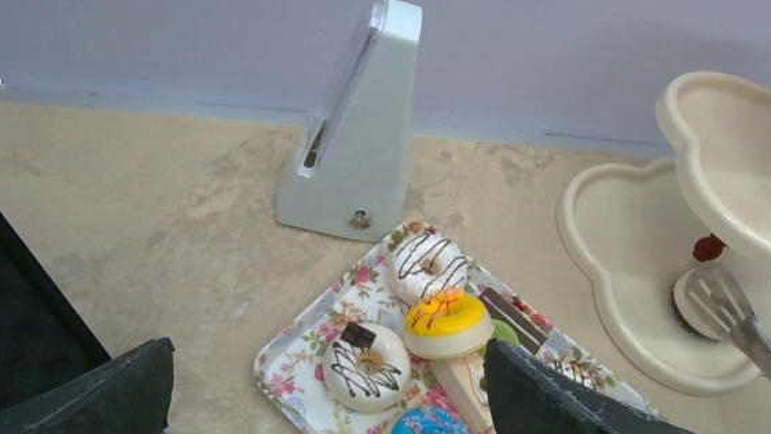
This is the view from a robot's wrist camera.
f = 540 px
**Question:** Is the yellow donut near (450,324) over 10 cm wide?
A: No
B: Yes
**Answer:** A

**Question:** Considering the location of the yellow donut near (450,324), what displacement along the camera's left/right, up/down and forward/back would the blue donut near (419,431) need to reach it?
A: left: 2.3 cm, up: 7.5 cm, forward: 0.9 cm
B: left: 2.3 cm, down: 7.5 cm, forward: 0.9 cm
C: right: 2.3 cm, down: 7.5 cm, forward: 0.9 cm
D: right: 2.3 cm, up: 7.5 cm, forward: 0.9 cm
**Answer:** D

